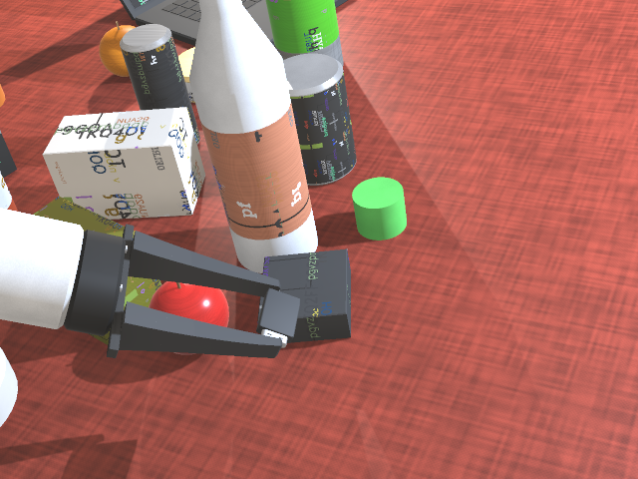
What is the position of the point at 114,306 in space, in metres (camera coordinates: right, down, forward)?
(-0.126, 0.042, 0.576)

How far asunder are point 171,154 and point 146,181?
0.044 m

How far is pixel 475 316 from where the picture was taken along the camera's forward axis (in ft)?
2.472

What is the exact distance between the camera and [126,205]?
36.05 inches

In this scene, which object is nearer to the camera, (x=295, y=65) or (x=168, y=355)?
(x=168, y=355)

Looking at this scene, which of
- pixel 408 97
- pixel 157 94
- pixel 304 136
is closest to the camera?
pixel 304 136

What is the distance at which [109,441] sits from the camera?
2.332 ft

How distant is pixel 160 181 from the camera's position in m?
0.892

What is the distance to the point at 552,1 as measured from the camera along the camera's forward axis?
1.140 meters

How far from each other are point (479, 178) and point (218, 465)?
0.383 metres

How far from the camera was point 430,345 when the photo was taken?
737 millimetres

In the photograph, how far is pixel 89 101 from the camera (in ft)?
3.685

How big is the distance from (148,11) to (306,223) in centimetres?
57.8

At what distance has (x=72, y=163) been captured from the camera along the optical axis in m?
0.889

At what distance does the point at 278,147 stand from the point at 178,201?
18.6cm

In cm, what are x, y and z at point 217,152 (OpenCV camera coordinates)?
(-8.2, -7.1, 75.9)
